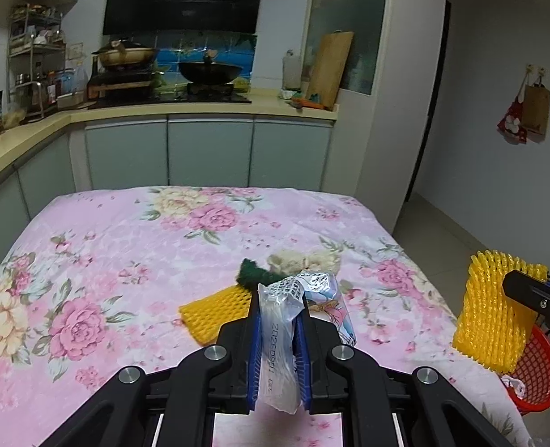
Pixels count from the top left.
The spot at (322, 181) vs the spot at (95, 142): is the first one nearer the camera? Yes or no? Answer: No.
Measure how far the spot at (322, 181) and the spot at (411, 238) are from each other. Answer in a sentence. Answer: The direct distance between the spot at (322, 181) and the spot at (411, 238) works out to 934 millimetres.
How much more distant from the viewpoint is the spot at (411, 238) than the spot at (74, 61)? Answer in a sentence. Answer: The front-to-back separation from the spot at (74, 61) back to the spot at (411, 238) is 794 millimetres.
I'm checking: the spot at (362, 21) further than 2000 millimetres from the camera? Yes or no? Answer: No.
I need to know if the spot at (59, 262) is closer than 600 millimetres to the camera. Yes or no? Answer: Yes.
Estimate the distance from the camera to the spot at (278, 247). Answer in a sentence. Answer: Relative to the camera, the spot at (278, 247) sits at a depth of 393 millimetres.
The spot at (74, 61) is how far from the spot at (95, 142)? Answer in a sentence. Answer: A string stretched from the spot at (95, 142) to the spot at (74, 61) would measure 715 millimetres.
